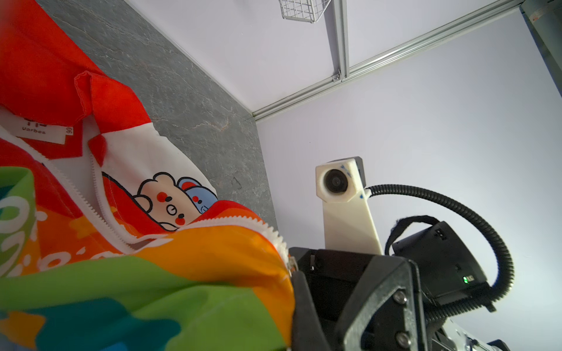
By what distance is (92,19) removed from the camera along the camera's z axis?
288 mm

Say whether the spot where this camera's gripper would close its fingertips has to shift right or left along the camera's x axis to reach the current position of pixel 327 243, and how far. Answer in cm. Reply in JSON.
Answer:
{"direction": "right", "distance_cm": 3.3}

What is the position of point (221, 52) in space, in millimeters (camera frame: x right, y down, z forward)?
(-172, -308, 540)

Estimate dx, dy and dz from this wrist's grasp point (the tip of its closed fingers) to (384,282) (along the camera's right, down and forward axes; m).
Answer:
(0.049, -0.002, 0.001)

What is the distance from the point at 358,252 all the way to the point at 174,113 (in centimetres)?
40.0

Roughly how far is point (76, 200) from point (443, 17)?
960mm

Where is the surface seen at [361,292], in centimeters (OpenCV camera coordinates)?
(3.5, 5.1, 8.9)

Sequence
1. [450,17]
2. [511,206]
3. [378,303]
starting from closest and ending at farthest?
[378,303] < [511,206] < [450,17]

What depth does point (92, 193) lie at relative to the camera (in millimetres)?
227

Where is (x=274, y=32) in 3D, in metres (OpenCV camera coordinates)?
(-0.027, -0.353, 0.530)

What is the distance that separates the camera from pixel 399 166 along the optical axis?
0.68m

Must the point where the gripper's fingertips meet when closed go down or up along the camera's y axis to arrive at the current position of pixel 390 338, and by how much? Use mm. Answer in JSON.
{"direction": "down", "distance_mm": 25}

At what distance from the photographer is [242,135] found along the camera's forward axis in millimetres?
656

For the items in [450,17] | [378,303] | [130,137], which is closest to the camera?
[378,303]

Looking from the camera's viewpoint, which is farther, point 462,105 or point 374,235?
point 462,105

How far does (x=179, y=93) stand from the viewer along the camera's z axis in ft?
1.37

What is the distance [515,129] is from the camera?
0.59 m

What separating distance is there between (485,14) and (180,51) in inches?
36.44

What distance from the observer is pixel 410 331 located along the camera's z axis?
0.10 m

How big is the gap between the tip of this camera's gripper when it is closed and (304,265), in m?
0.06

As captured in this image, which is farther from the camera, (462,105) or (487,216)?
(462,105)

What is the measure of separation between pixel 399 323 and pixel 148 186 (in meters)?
0.30

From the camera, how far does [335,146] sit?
745 millimetres

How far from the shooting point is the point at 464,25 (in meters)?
0.64

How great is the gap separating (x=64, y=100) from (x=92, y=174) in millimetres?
78

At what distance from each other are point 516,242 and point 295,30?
0.84 m
